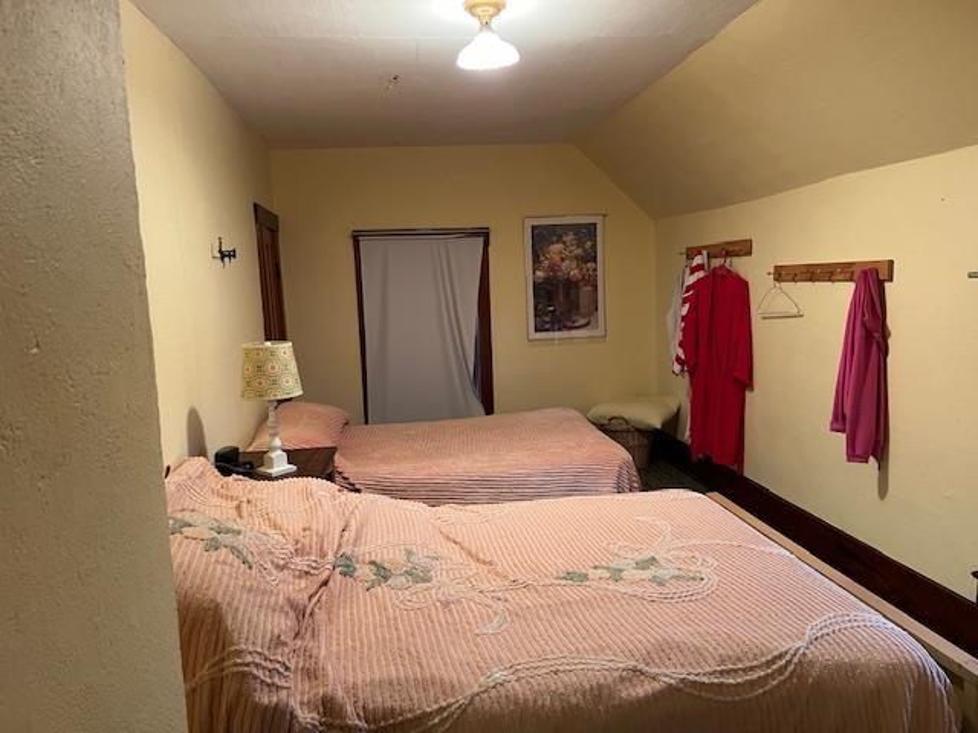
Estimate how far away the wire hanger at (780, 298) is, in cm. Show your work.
Opposite edges: (756, 313), (804, 313)
True size: about 25.8 cm
Size in pixels = 804 - 756 = 48 px
Focal length: about 710 px
Distance from the camera = focal length * true size / size in pixels = 710 * 25.8 / 48 = 381.6 cm
